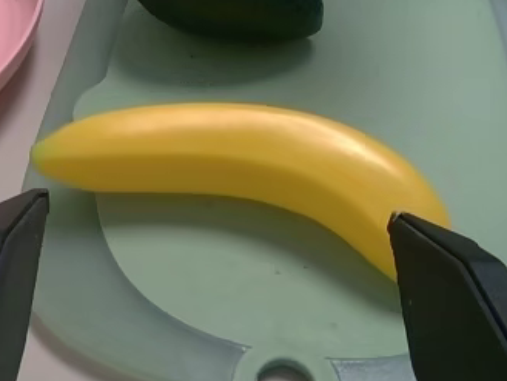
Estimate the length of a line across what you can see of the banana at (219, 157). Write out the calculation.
Physical size ~ 12.4 cm
Endpoints: (83, 118), (449, 225)
Size in the image = sqrt((449 - 83)**2 + (225 - 118)**2) = 381 px
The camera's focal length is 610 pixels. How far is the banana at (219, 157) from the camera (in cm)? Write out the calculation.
Depth = focal length * physical size / size in the image = 610 * 12.4 / 381 = 19.9 cm
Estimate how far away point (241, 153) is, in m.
0.202
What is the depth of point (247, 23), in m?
0.254
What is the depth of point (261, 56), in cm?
27.0
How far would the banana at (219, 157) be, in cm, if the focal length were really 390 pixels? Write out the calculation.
Depth = focal length * physical size / size in the image = 390 * 12.4 / 381 = 12.7 cm
